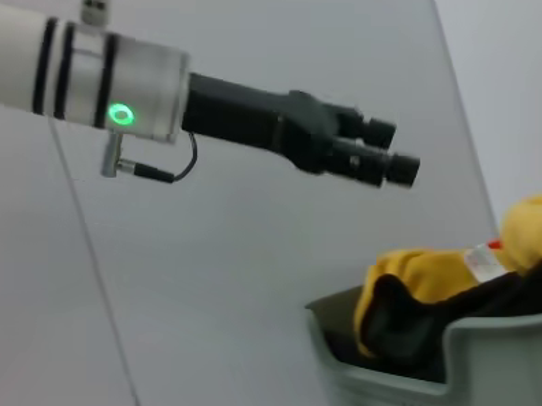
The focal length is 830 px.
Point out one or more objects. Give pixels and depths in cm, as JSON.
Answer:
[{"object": "towel", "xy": [530, 286], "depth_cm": 40.0}]

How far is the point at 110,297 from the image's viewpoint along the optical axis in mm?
725

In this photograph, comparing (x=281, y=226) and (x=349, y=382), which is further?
(x=281, y=226)

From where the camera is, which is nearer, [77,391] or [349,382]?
[349,382]

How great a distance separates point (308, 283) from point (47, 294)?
23.3cm

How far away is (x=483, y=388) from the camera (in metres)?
0.375

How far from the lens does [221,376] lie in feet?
2.449

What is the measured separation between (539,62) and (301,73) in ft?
0.720

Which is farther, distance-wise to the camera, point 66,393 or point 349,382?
point 66,393

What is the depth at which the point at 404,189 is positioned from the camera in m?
0.812

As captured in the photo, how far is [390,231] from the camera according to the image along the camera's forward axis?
80.6 centimetres

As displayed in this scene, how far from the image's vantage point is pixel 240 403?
0.749 m

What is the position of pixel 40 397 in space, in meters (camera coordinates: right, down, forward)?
(-0.192, 0.163, 0.702)

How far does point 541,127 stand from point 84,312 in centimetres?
42.6

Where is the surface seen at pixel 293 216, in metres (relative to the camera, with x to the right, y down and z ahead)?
(0.021, 0.013, 0.780)

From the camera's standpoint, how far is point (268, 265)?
0.768 meters

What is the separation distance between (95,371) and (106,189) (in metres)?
0.157

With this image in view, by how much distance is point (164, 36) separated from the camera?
75.6 cm
